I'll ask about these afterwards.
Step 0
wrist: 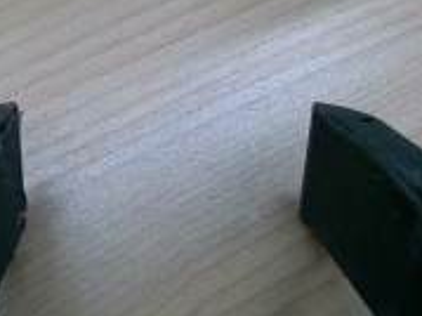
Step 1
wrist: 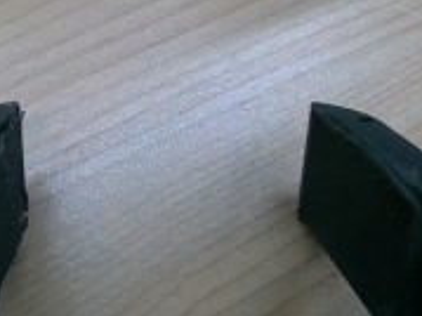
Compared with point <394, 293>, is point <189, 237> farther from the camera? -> yes
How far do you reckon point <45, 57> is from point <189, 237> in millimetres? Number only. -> 56
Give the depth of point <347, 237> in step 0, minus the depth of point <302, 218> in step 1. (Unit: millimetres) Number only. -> -29
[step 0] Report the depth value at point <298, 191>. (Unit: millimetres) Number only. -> 116
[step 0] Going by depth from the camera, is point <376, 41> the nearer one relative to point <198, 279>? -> no
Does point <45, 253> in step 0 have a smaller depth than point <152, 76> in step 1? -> yes
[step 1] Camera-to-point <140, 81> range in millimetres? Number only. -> 122
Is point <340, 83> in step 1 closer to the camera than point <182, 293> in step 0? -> no
